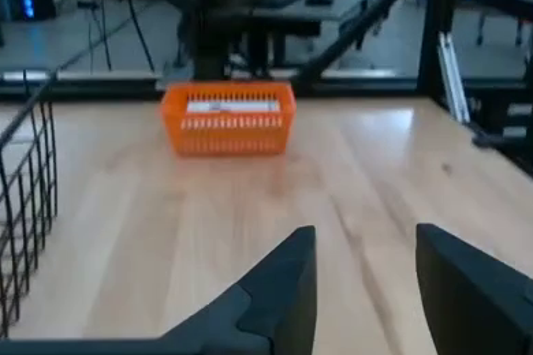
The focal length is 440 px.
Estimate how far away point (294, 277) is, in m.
0.08
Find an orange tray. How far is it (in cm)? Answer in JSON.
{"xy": [228, 127], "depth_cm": 49.8}
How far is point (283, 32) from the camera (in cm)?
129.8
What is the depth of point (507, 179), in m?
0.49
